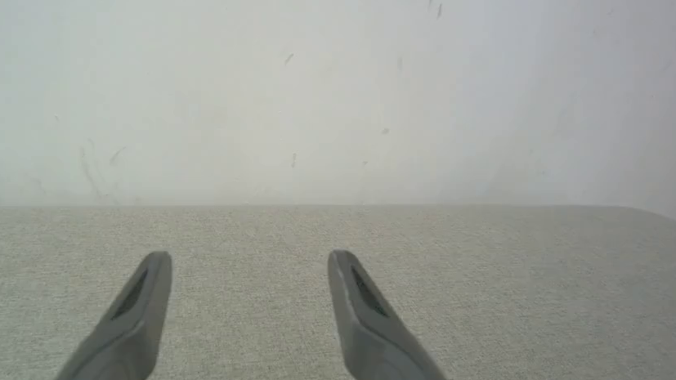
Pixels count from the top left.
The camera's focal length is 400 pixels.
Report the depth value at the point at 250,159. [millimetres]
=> It's about 523 millimetres away.
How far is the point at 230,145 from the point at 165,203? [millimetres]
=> Somewhere around 118 millimetres.
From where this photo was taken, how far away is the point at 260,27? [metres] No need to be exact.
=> Estimated at 0.45 metres.
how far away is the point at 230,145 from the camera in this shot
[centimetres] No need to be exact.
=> Roughly 50 centimetres from the viewpoint.
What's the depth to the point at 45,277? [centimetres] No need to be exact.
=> Looks like 23 centimetres.
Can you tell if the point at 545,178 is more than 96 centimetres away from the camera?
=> No.
